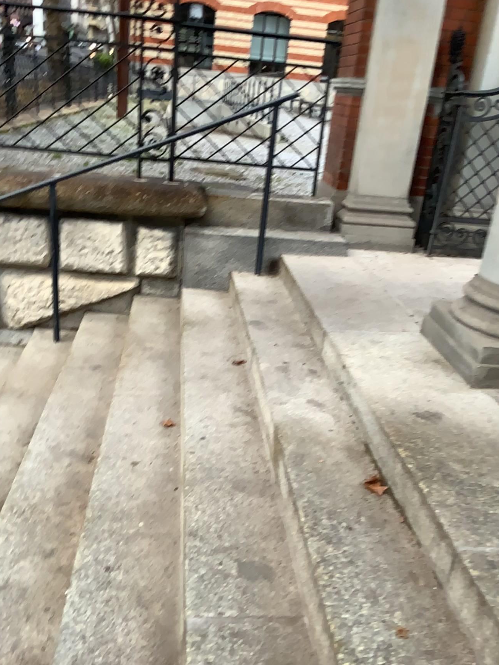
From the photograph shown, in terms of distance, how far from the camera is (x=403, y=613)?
147 centimetres

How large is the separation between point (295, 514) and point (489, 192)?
3385 mm

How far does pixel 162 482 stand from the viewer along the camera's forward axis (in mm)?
2309

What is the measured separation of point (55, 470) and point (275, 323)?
4.33 feet

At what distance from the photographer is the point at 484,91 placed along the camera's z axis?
4.18 meters

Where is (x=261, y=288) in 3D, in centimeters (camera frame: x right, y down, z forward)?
(7, -27, 372)

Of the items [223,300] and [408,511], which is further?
[223,300]

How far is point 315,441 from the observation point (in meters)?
2.17

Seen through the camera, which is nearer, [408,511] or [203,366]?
[408,511]

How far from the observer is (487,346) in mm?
2385

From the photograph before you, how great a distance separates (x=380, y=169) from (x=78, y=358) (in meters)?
2.42

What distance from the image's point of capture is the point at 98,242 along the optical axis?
13.7 ft

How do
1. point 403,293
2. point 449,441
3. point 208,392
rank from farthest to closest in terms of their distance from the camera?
point 403,293
point 208,392
point 449,441

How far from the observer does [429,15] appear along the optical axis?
398cm

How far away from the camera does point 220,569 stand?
173cm

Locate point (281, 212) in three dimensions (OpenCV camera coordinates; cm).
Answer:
(22, -84, 432)

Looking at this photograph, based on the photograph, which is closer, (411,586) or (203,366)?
(411,586)

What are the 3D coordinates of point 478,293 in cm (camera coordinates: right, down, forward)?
(92, -16, 248)

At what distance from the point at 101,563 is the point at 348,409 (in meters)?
1.07

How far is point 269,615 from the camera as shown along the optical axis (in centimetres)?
160

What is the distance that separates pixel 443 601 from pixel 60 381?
2.49 metres

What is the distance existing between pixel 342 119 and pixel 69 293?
229 cm

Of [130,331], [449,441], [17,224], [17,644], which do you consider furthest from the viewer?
[17,224]
